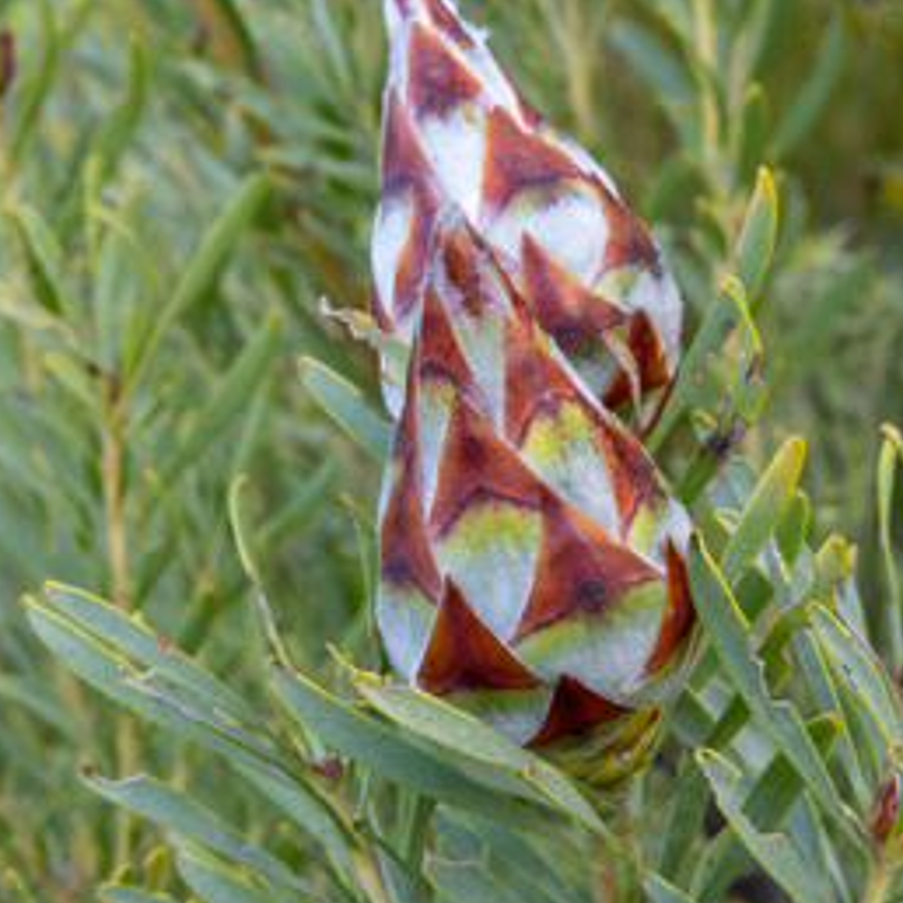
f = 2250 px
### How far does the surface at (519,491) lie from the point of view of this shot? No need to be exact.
30 cm

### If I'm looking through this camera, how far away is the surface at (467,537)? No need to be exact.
30 cm

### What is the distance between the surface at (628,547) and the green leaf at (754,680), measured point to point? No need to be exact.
3 cm

